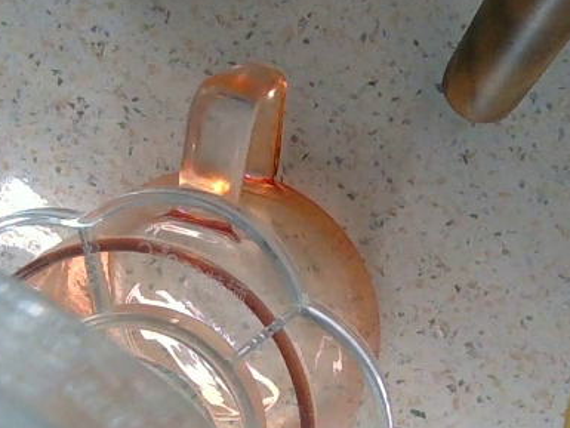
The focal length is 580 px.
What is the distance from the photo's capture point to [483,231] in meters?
0.190

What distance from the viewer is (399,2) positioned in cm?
18.8

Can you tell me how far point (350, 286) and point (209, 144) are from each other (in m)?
0.086

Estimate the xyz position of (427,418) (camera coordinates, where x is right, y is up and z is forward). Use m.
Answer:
(0.049, -0.070, 0.197)

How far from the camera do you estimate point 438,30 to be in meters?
0.187

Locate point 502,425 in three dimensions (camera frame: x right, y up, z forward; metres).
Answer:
(0.075, -0.073, 0.194)

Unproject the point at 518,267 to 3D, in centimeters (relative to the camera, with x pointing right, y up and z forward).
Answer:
(7.9, -1.8, 18.9)

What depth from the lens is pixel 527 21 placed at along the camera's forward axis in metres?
0.119

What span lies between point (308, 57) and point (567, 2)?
96 mm

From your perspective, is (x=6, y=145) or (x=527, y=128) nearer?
(x=527, y=128)

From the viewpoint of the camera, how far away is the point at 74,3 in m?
0.201

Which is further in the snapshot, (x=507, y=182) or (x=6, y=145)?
(x=6, y=145)

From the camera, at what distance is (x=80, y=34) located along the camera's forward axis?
7.95 inches

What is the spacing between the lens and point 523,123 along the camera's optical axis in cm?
18.5

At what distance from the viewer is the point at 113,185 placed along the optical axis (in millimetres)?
205

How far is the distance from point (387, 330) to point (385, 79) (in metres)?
0.085

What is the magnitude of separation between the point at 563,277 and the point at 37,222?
0.592 ft

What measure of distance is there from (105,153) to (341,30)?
3.56 inches

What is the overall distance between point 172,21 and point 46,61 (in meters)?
0.046

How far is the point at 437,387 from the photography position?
196mm
